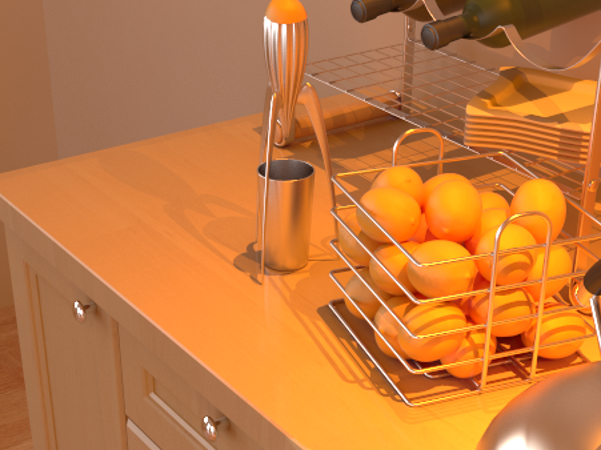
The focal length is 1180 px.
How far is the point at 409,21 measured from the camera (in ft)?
5.21

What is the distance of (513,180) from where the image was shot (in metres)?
1.46

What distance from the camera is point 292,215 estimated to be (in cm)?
121

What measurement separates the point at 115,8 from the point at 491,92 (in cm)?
133

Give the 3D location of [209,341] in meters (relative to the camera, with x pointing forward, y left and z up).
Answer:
(1.11, 0.09, -0.11)

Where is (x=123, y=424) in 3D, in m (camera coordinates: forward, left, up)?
(1.34, 0.20, -0.23)

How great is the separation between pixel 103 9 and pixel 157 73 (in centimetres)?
23

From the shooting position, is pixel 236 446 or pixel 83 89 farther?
pixel 83 89

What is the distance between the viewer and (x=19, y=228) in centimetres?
139

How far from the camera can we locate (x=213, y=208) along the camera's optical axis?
1382 mm

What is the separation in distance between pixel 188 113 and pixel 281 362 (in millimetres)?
1272

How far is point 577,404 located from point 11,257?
96 centimetres

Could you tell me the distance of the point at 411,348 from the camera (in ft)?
3.29

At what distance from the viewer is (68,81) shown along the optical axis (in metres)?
2.72

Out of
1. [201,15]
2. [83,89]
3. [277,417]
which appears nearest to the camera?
[277,417]

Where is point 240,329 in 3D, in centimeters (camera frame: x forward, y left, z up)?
(113, 6, -10)

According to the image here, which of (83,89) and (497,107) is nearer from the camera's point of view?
(497,107)

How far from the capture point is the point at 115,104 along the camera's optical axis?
255cm

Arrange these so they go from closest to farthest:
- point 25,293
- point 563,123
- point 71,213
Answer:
1. point 563,123
2. point 71,213
3. point 25,293

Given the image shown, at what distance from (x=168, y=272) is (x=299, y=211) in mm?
153

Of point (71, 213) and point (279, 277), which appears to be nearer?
point (279, 277)

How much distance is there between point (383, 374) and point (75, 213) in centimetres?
48

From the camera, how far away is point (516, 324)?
3.35ft
